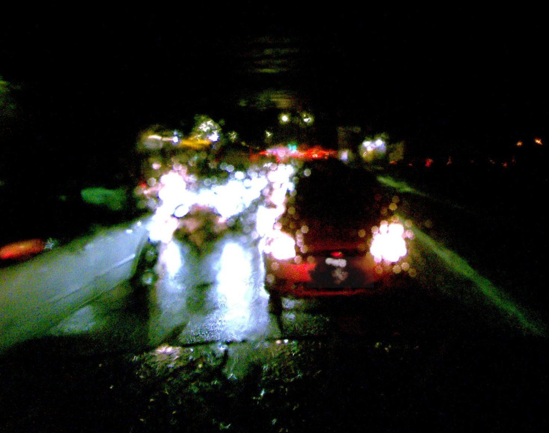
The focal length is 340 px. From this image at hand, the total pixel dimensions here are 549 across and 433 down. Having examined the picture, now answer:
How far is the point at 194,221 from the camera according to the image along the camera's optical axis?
8680mm

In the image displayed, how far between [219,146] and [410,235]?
1277 cm

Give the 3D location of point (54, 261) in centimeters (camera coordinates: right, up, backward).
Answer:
(-181, -34, -337)

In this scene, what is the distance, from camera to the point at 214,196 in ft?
28.5

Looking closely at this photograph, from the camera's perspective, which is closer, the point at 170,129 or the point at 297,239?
the point at 297,239

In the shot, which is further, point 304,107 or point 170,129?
point 170,129

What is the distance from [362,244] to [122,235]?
107 inches

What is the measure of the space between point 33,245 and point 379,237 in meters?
3.03

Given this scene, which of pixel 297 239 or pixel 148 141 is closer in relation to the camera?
pixel 297 239

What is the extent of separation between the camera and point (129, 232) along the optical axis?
4471 mm

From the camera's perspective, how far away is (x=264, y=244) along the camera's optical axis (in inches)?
164

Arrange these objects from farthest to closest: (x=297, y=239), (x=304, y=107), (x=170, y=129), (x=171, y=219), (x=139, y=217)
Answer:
(x=170, y=129), (x=304, y=107), (x=171, y=219), (x=139, y=217), (x=297, y=239)

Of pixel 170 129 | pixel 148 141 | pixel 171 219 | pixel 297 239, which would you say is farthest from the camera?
pixel 170 129

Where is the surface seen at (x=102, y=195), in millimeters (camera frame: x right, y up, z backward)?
(-1974, 284, -4470)

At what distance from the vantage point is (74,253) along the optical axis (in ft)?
12.0

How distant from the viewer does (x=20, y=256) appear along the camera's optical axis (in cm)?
316

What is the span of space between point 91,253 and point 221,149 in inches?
571

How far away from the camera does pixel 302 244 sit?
3766 millimetres

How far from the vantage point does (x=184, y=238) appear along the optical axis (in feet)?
28.1

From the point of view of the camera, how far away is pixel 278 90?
16.2 meters

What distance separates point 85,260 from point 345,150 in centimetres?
4683

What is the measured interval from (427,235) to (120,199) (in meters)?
5.21

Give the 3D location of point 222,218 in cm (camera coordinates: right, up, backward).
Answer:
(-119, -2, -875)
